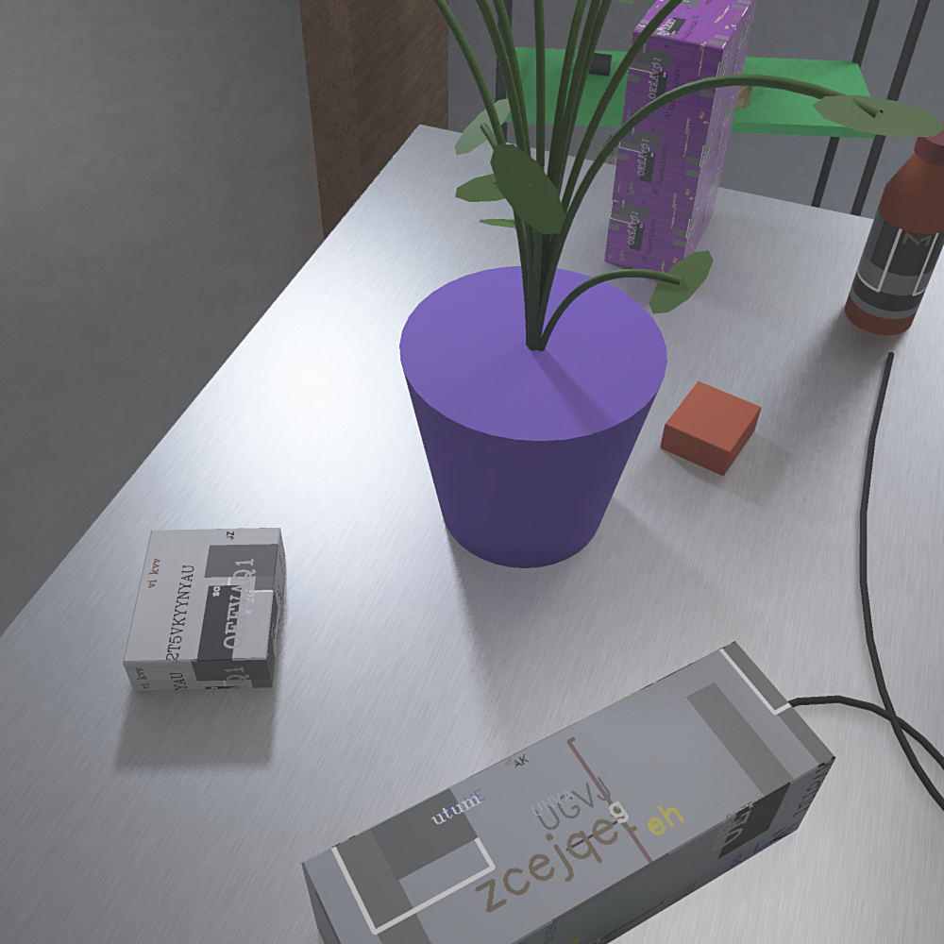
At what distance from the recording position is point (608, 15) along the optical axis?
2662 millimetres

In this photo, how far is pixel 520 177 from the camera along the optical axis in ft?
1.35

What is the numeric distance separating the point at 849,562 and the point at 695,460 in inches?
4.38

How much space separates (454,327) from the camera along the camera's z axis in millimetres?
570

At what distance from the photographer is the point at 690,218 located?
2.514 feet

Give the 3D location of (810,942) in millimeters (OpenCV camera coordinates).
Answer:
(151, 210, 477)

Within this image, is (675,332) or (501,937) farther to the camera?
(675,332)

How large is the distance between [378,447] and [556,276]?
6.48 inches

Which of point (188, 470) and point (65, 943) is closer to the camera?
point (65, 943)

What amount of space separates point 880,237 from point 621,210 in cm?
18.0

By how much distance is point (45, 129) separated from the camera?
88.63 inches

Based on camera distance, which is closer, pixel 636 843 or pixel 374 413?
pixel 636 843

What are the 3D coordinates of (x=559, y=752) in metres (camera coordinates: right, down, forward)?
(0.037, 0.120, 0.460)

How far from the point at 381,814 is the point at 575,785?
114mm

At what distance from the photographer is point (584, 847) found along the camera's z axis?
0.43 m

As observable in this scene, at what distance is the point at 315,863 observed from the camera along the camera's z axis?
426 mm

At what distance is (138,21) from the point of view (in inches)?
102.51
